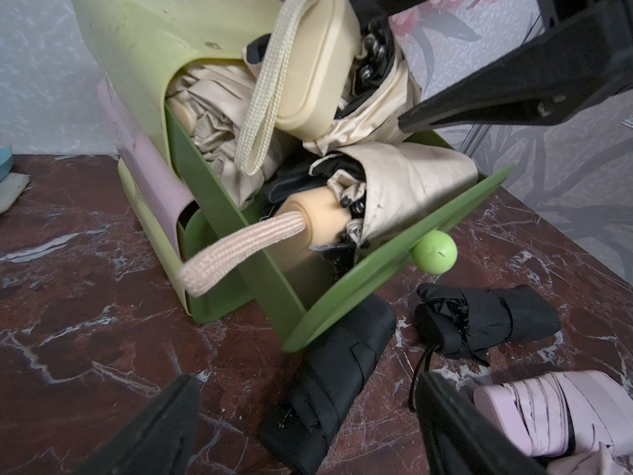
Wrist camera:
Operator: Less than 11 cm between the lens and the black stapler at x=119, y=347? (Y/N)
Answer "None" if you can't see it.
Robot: None
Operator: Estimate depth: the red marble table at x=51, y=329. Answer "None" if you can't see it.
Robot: 22.7 cm
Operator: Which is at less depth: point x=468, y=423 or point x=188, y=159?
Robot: point x=468, y=423
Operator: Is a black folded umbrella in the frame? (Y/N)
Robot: Y
